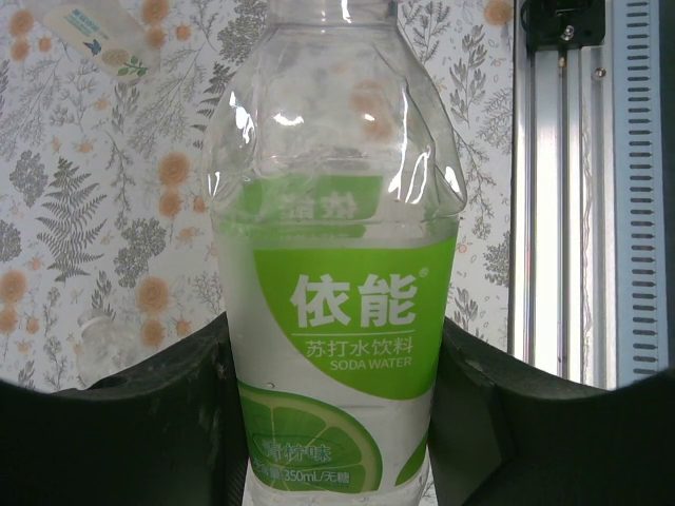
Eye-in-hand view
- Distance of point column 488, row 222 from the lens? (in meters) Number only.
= 0.406
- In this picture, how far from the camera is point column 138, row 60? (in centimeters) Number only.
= 48.2
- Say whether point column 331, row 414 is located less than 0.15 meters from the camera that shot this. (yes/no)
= Yes
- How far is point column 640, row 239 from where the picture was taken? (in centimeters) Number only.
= 37.8
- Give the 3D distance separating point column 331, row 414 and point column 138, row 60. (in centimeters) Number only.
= 52.1
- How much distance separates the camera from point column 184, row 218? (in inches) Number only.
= 18.5
